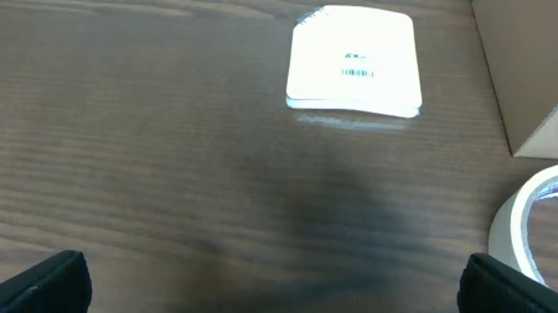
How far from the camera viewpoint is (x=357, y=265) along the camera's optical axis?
0.196 m

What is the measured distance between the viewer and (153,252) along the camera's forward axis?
0.201 metres

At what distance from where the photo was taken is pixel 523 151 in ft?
0.723

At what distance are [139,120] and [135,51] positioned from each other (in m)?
0.061

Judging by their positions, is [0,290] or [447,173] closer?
[0,290]

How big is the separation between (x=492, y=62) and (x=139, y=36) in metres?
0.238

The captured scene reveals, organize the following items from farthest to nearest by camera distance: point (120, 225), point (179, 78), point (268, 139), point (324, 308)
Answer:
point (179, 78) → point (268, 139) → point (120, 225) → point (324, 308)

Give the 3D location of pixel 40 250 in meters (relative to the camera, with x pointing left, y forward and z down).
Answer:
(0.120, 0.201, 0.047)

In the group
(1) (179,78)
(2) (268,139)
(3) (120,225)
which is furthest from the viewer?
(1) (179,78)

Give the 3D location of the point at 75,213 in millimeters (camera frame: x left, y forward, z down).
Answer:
(108, 211, 30)

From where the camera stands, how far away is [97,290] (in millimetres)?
191

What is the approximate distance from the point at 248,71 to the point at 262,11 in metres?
0.059

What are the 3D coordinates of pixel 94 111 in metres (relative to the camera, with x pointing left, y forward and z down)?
(0.114, 0.245, -0.028)

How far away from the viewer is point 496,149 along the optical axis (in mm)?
229

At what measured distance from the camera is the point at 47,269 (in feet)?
0.274

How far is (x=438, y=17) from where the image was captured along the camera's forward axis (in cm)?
28.5

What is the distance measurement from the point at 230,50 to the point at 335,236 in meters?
0.145

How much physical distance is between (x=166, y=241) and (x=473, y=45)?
0.232 meters

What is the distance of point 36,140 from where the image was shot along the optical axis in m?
0.235

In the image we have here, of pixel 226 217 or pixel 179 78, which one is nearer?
pixel 226 217

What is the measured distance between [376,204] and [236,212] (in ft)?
0.239

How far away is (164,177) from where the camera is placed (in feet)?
0.729

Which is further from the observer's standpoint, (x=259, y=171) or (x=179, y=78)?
(x=179, y=78)
